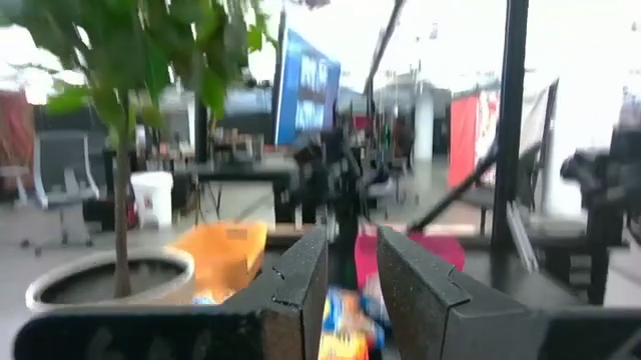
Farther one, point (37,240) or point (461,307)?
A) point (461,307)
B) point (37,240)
B)
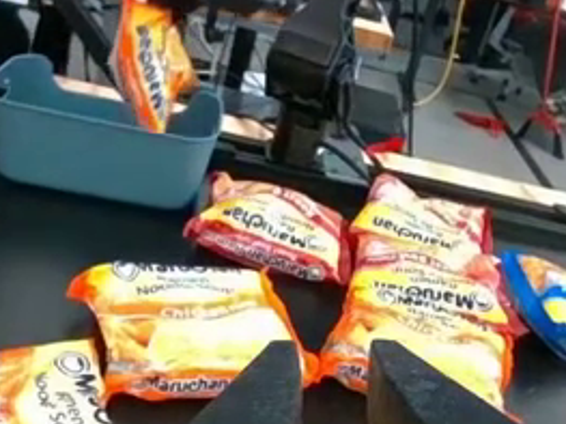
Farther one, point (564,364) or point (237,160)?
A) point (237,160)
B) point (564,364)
A)
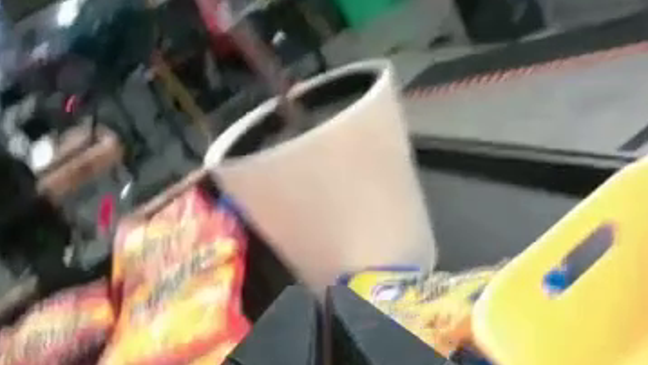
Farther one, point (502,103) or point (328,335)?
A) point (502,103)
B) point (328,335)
A)
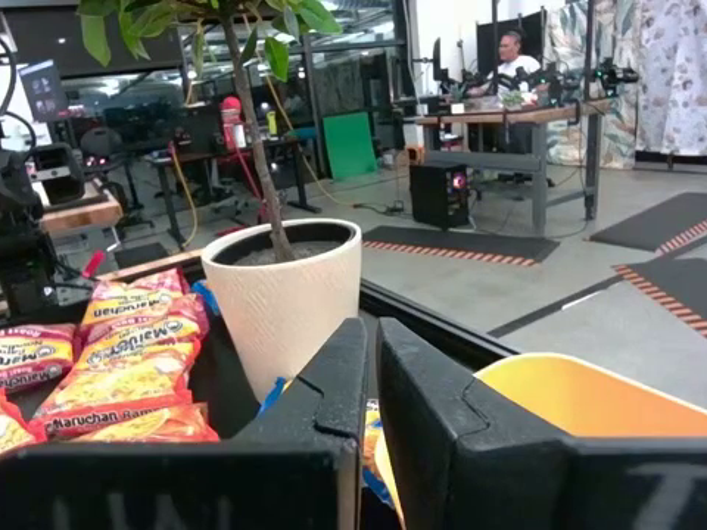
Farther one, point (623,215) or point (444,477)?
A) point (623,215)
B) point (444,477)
A)
